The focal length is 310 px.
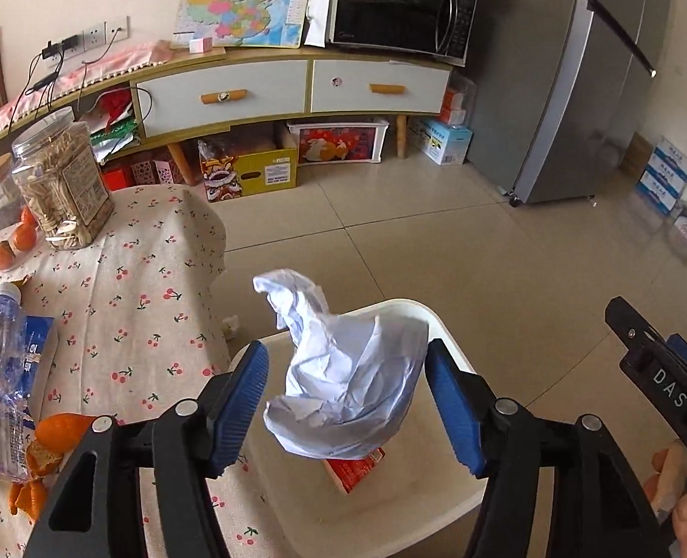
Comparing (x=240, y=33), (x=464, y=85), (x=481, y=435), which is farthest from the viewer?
(x=464, y=85)

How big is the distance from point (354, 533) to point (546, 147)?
42.40 inches

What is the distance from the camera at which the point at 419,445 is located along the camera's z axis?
35.7cm

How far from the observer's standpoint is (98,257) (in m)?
0.258

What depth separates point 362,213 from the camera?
85.6 cm

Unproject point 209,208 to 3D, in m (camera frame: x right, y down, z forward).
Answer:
(-0.212, -0.110, 0.449)

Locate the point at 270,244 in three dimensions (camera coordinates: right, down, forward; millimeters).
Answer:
(-180, -84, 745)

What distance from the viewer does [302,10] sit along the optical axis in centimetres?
67.5

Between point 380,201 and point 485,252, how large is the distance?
345 mm

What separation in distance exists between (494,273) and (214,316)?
71.1 cm

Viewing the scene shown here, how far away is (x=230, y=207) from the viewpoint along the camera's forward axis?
826mm

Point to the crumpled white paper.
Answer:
(348, 390)

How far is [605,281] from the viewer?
0.793m

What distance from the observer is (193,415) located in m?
0.070

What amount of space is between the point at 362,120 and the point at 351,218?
0.380m

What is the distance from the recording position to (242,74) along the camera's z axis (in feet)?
2.149

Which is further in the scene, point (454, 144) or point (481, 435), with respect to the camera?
point (454, 144)

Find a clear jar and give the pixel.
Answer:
(64, 179)

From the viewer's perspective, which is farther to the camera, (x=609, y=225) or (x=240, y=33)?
(x=609, y=225)
